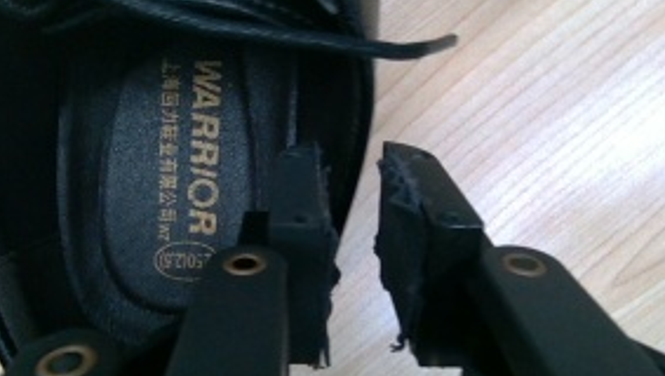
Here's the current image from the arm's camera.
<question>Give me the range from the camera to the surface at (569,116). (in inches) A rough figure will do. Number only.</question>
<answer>8</answer>
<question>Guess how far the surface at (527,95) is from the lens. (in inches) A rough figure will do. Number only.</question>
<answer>8</answer>
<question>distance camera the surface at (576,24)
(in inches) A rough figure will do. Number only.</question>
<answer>8</answer>
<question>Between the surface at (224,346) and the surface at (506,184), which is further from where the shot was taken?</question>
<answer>surface at (506,184)</answer>
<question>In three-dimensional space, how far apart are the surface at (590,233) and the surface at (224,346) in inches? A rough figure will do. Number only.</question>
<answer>8</answer>
